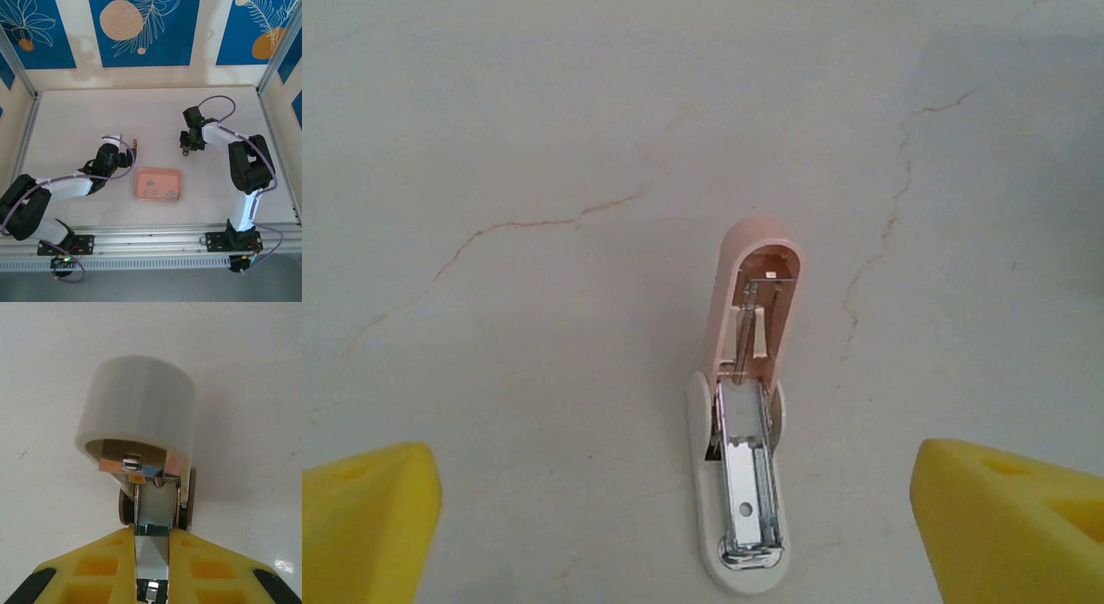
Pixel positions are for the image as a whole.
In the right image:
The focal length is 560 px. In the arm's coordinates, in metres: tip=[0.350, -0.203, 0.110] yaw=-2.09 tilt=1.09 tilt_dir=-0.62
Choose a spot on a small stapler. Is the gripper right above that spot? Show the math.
Small stapler: at (741, 418)
Spot straight below the gripper: (618, 559)
Offset right in the picture ≈ 0.035 m
Offset up in the picture ≈ 0.037 m
Picture right, in the arm's axes = (cos(yaw), sin(yaw)) = (cos(-2.09), sin(-2.09)) = (-0.496, -0.868)
Picture up, in the arm's axes = (-sin(yaw), cos(yaw)) = (0.868, -0.496)
Move = offset right * picture right + offset up * picture up = 0.035 * (-0.496, -0.868) + 0.037 * (0.868, -0.496) = (0.015, -0.049) m
Goal = tip + move = (0.350, -0.203) + (0.015, -0.049) = (0.365, -0.252) m
Length of the move = sqrt(0.015^2 + (-0.049)^2) = 0.051 m
Lined up (within 0.02 m)? 0.051 >= 0.02, so no
